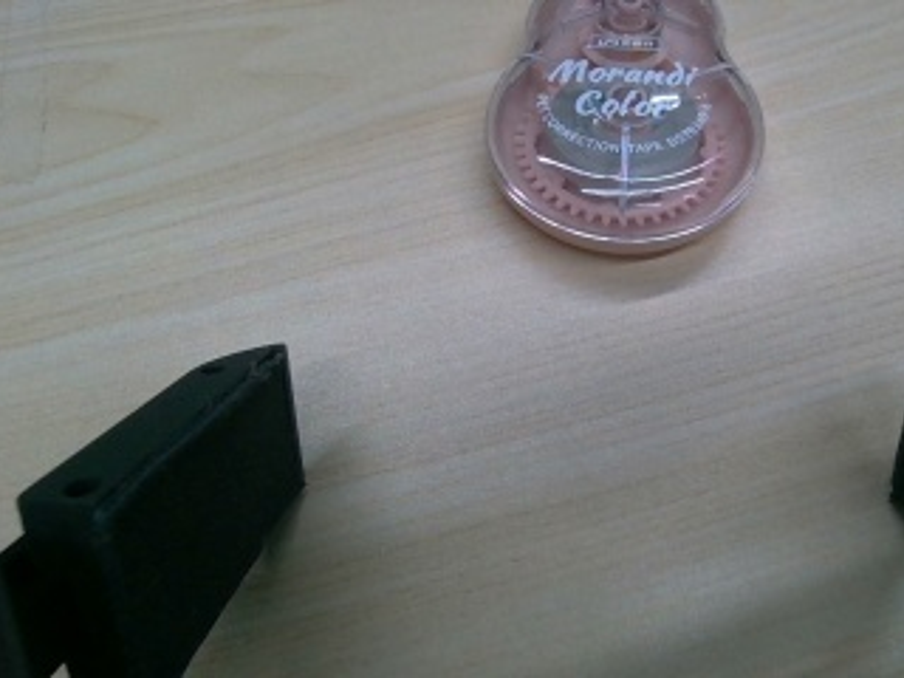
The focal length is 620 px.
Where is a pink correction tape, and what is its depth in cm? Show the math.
Pixel: (622, 111)
Endpoints: (487, 127), (761, 127)
Apparent span = 761 - 487 = 274 px
True span ≈ 5.2 cm
Distance = focal length × true span / apparent span = 620 × 5.2 / 274 = 11.8 cm
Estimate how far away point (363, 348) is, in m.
0.107
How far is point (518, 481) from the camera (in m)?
0.097
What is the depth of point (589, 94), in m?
0.110
